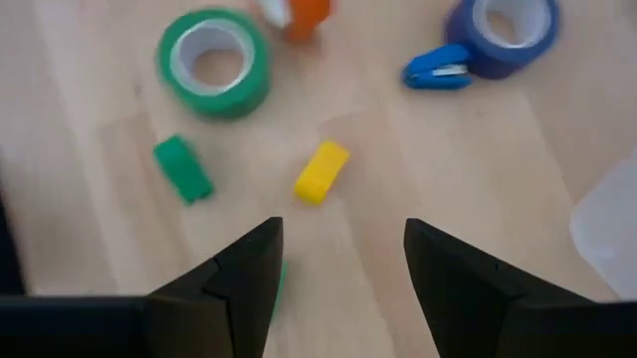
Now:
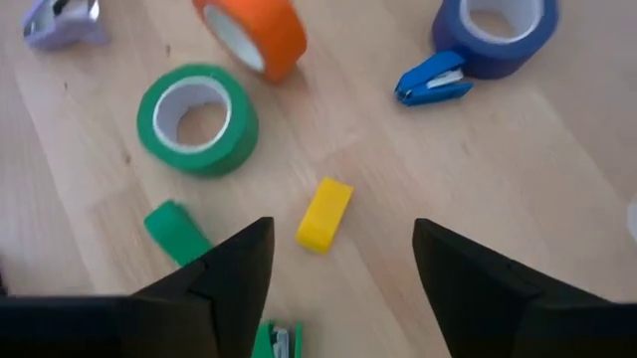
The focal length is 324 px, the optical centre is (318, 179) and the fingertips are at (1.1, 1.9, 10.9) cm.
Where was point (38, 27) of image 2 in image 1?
out of view
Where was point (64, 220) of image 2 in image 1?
[69, 136]
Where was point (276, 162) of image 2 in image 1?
[283, 117]
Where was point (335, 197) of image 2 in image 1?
[333, 159]
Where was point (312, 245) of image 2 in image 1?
[306, 198]
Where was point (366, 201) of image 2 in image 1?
[358, 167]
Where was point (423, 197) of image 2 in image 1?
[409, 173]
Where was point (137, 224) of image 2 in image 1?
[143, 153]
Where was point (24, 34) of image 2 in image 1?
out of view
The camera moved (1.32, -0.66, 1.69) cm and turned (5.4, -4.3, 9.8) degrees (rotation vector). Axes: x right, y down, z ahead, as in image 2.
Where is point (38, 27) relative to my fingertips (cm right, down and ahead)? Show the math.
Match in image 1: out of view, so can't triangulate
Estimated depth ≈ 20.1 cm
Right of the camera ≈ -17.6 cm
Down from the camera ≈ -9.6 cm
Offset = (right, down, depth) - fingertips = (-17.6, -9.6, 20.1) - (1.1, 1.9, 10.9) = (-18.7, -11.5, 9.2) cm
Would the fingertips close on that exact spot? no
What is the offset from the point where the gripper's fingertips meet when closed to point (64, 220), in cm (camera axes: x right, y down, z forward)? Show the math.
Match in image 1: (69, 136)
Lens distortion: small
Without the rotation = (69, 136) rotated by (-5.4, 4.3, -9.8) degrees = (105, 207)
Disparity in x = 105 - 64 = 41 px
Pixels from centre = 105 - 318 = -213 px
Depth = (focal length · move right - pixels from centre · move ahead) / disparity = (324 · 1.32 - (-213) · 1.69) / 41 = (427.68 - (-359.97)) / 41 = 787.65 / 41 = 19.2 cm
Right of the camera ≈ -15.3 cm
Down from the camera ≈ 2.4 cm
Offset = (right, down, depth) - fingertips = (-15.3, 2.4, 19.2) - (1.1, 1.9, 10.9) = (-16.4, 0.5, 8.3) cm
Would the fingertips close on that exact spot? no
